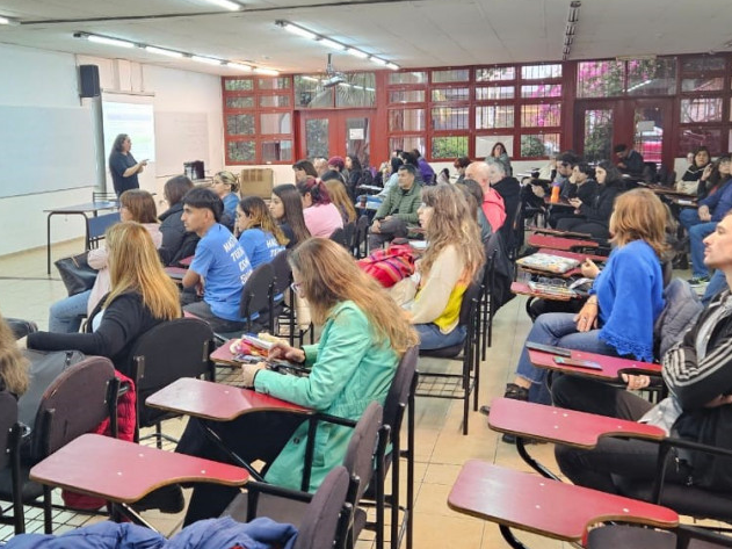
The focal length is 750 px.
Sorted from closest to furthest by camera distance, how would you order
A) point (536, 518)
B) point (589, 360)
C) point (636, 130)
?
1. point (536, 518)
2. point (589, 360)
3. point (636, 130)

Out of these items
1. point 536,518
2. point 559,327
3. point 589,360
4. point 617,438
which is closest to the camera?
point 536,518

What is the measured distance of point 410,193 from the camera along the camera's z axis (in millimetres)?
7657

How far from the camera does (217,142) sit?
16.0 metres

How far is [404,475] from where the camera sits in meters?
3.59

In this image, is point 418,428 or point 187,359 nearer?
point 187,359

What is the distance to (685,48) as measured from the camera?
13.0 m

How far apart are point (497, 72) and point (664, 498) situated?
1361cm

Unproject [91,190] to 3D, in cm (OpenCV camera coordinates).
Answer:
(-448, -136, 1179)

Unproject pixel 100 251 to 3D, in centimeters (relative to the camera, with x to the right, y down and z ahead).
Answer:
(-157, -14, 429)

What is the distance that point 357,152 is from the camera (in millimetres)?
15838

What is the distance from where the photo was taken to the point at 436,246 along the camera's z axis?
13.8 feet

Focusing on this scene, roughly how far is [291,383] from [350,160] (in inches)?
407

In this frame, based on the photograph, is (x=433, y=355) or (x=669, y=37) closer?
(x=433, y=355)

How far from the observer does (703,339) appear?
8.28 ft

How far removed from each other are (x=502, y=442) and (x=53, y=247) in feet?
28.0

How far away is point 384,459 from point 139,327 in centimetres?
136

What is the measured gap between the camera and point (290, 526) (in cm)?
156

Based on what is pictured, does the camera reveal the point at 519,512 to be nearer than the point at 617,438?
Yes

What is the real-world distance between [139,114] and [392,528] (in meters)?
11.6

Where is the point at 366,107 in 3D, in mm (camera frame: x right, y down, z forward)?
(-15, -3565, 15837)

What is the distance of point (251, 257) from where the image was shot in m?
4.94

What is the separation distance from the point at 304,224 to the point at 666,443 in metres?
4.03
